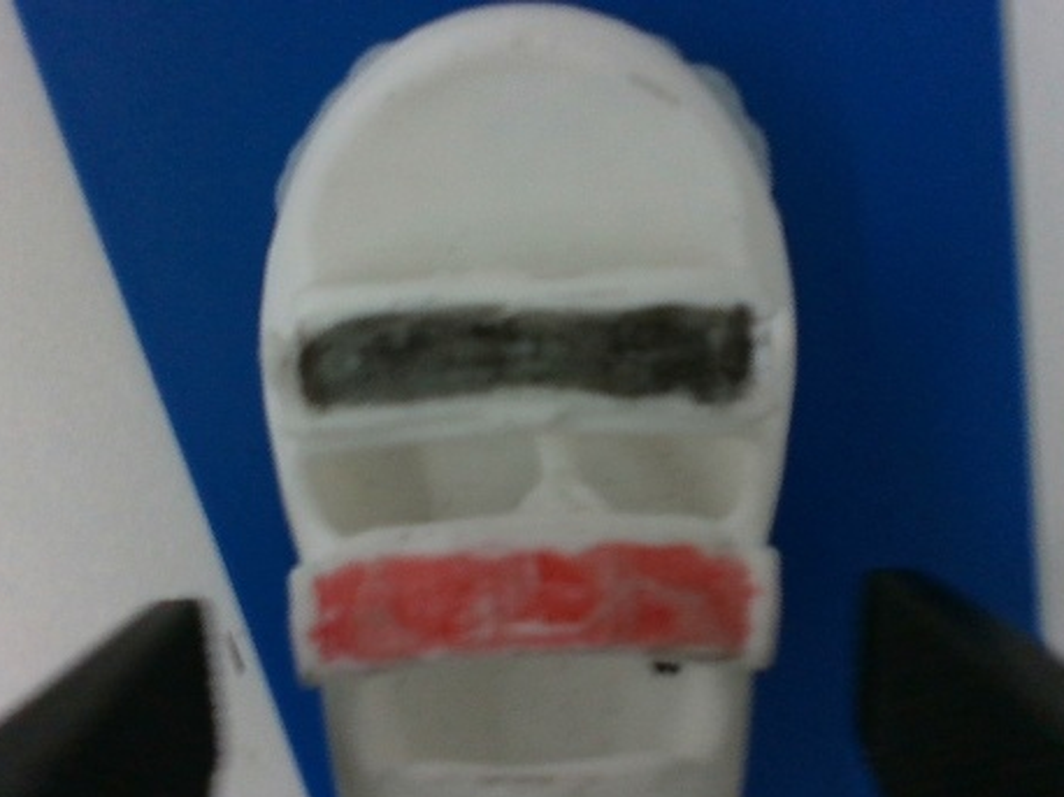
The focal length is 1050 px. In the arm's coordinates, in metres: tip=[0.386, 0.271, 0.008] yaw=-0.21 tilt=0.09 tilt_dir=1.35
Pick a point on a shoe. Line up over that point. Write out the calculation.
Shoe: at (530, 419)
Going straight down, the gripper lands at: (555, 707)
Gap right in the image ≈ -0.004 m
Gap up in the image ≈ 0.037 m
Image right, in the arm's axes = (cos(yaw), sin(yaw)) = (cos(-0.21), sin(-0.21)) = (0.978, -0.208)
Image up, in the arm's axes = (-sin(yaw), cos(yaw)) = (0.208, 0.978)
Move = gap right × image right + gap up × image up = -0.004 × (0.978, -0.208) + 0.037 × (0.208, 0.978) = (0.004, 0.037) m
Target = tip + move = (0.386, 0.271) + (0.004, 0.037) = (0.390, 0.308) m
Distance to move = √(0.004² + 0.037²) = 0.037 m
Lined up before moving (within 0.02 m)? 0.037 ≥ 0.02, so no
